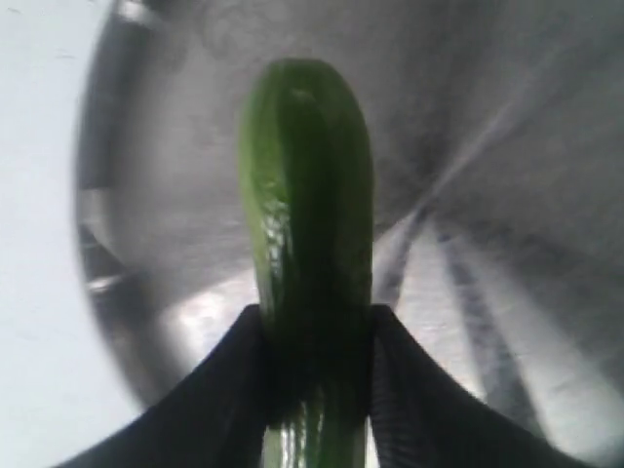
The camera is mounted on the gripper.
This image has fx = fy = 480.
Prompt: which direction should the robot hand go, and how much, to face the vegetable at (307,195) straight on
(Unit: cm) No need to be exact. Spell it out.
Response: Left zero centimetres, up four centimetres.

